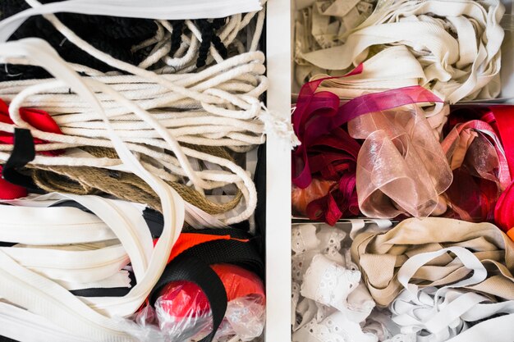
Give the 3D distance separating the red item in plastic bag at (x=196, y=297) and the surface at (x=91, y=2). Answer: 0.351 meters
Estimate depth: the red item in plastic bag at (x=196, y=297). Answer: 0.696 meters
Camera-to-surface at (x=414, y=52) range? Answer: 0.824 meters
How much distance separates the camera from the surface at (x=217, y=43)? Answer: 0.718 meters
